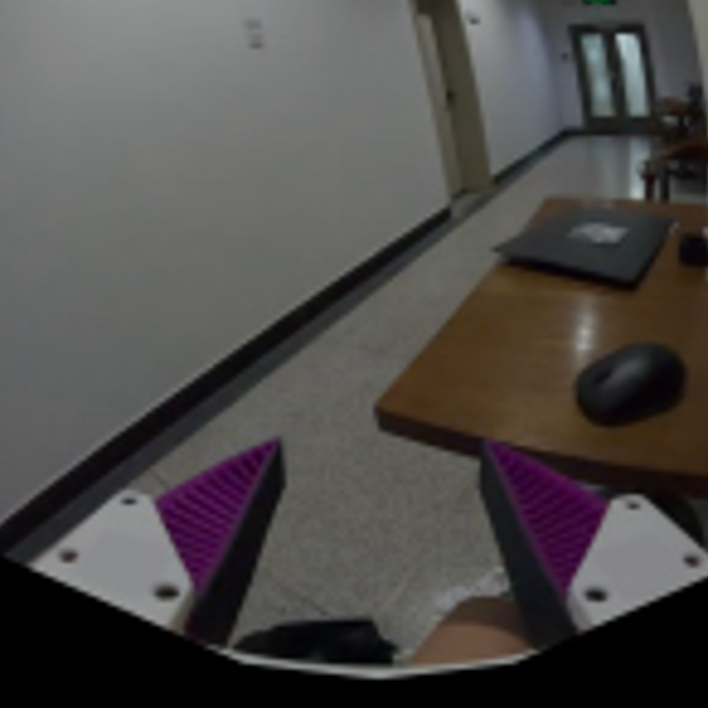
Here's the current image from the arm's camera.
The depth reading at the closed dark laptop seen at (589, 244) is 56.1 cm.
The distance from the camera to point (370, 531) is 118.9 cm.
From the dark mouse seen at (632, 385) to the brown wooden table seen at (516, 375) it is 11.9 cm.
